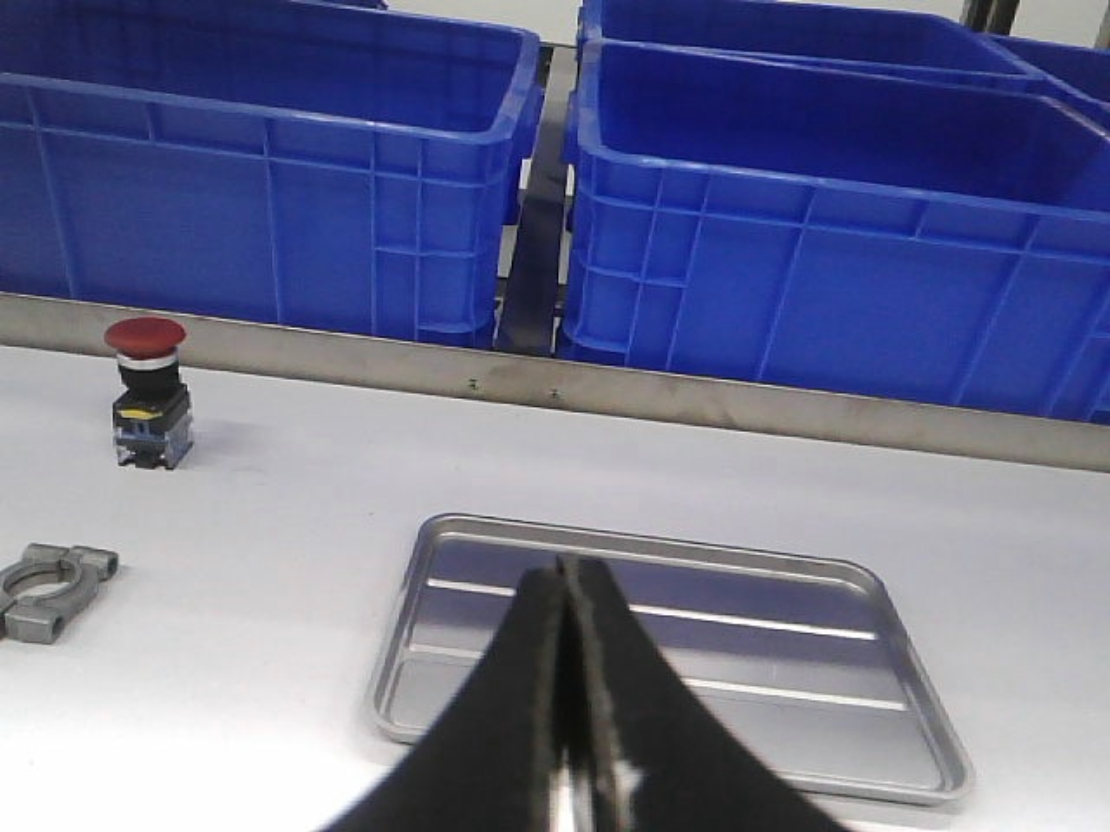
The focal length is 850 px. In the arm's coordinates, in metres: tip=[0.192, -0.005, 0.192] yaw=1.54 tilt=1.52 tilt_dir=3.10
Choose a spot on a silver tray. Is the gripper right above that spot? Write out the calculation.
Silver tray: at (831, 668)
Where the gripper would land: below the image
Error right in the image ≈ 0.140 m
Error up in the image ≈ 0.212 m
Image right, in the arm's axes = (cos(yaw), sin(yaw)) = (cos(1.54), sin(1.54)) = (0.031, 1.000)
Image up, in the arm's axes = (-sin(yaw), cos(yaw)) = (-1.000, 0.031)
Move = error right * image right + error up * image up = 0.140 * (0.031, 1.000) + 0.212 * (-1.000, 0.031) = (-0.208, 0.147) m
New position = tip + move = (0.192, -0.005) + (-0.208, 0.147) = (-0.016, 0.142) m
Length of the move = sqrt((-0.208)^2 + 0.147^2) = 0.255 m
Lined up (within 0.02 m)? 0.255 >= 0.02, so no
